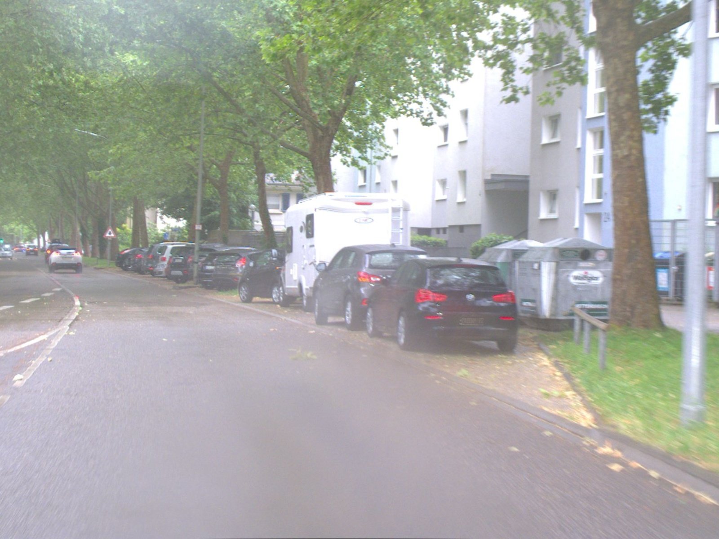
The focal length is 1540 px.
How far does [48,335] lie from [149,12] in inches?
947

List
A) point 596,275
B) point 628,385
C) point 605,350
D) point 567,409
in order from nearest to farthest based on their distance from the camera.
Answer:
point 567,409 → point 628,385 → point 605,350 → point 596,275

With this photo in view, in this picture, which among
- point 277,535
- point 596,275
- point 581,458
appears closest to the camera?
point 277,535

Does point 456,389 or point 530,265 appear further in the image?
point 530,265

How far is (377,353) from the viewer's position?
21178 millimetres

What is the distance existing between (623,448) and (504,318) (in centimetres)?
1128

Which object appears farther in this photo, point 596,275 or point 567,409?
point 596,275

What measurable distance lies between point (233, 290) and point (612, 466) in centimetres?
3690

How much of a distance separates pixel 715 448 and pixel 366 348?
11.8 m

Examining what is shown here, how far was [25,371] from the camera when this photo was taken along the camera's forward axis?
1737cm

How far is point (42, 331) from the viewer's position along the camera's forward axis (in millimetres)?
24929

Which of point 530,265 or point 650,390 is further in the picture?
point 530,265

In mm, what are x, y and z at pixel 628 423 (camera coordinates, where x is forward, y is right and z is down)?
(12616, 2191, 1246)

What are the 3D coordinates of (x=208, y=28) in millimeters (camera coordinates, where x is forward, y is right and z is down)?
(48674, -4783, -7593)

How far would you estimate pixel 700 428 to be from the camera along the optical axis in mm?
11540

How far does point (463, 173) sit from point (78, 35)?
29.7 m

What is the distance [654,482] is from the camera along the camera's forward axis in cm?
1004

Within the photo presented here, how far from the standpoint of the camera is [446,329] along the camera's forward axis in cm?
2286

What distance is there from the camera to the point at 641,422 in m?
12.3

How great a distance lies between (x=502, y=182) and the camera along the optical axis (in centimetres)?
6677

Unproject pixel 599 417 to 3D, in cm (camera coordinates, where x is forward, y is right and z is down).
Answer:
(1356, 210, 129)

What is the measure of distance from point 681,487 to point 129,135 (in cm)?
7157

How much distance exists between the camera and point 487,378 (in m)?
17.6
